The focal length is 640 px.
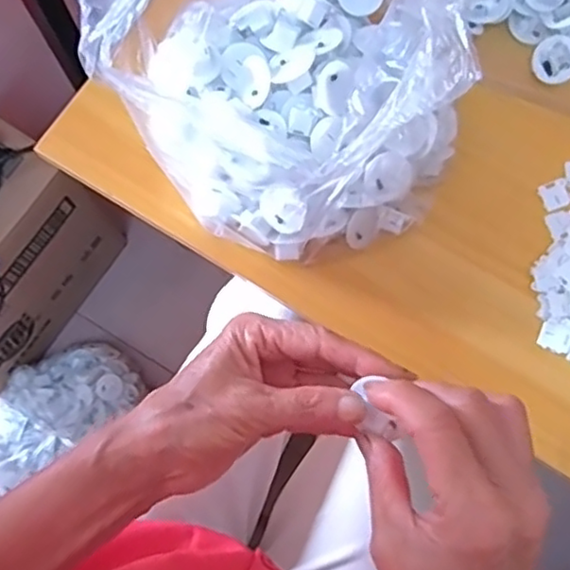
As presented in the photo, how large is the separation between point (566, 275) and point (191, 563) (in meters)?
0.31

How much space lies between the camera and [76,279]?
0.90 m

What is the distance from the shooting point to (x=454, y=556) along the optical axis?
23.4 centimetres

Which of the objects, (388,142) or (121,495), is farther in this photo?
(388,142)

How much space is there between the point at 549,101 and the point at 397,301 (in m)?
0.19

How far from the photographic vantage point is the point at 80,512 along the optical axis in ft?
1.02

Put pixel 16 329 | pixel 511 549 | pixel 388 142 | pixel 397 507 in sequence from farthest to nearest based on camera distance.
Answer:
pixel 16 329 > pixel 388 142 > pixel 397 507 > pixel 511 549

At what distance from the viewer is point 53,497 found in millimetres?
308

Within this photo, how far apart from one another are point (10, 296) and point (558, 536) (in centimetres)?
75.7

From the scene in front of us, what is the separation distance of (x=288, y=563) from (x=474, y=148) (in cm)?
35.0

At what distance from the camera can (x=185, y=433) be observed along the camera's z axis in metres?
0.29

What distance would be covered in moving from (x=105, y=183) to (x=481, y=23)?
0.30m

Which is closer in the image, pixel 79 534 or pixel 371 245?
pixel 79 534

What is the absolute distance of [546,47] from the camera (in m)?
0.46

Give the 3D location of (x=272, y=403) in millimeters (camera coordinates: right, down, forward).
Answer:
(-5, 54, 294)

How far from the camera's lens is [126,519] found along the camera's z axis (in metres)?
0.32

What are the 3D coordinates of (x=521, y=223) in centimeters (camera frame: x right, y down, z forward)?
(17.0, -4.4, 45.5)

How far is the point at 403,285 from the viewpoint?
1.465 feet

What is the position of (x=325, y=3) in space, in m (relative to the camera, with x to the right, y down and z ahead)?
(0.028, -0.195, 0.441)

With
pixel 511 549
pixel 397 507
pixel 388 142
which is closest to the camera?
pixel 511 549

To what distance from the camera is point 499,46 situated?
482mm

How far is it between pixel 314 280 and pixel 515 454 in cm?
22.6

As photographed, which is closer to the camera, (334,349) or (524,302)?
(334,349)
